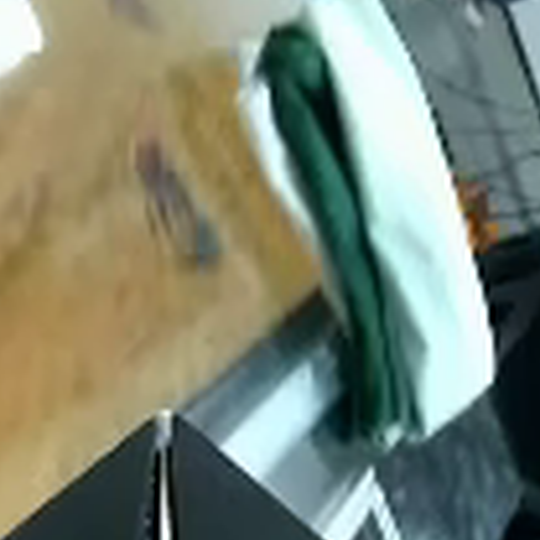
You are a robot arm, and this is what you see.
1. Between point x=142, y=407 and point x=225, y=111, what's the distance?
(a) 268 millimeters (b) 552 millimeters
(a) 268 millimeters
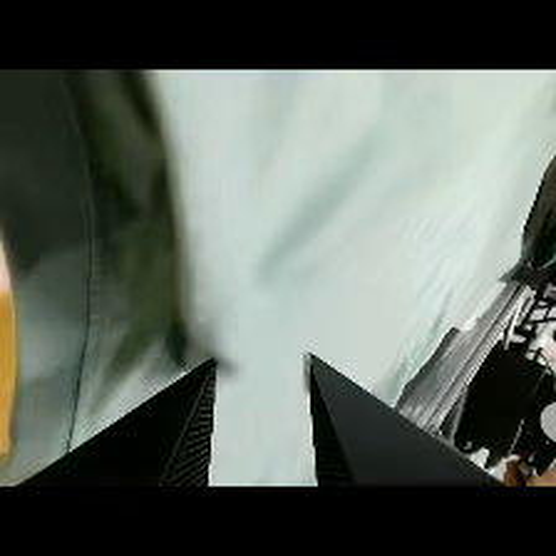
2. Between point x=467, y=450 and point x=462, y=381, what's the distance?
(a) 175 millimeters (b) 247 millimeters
(a) 175 millimeters
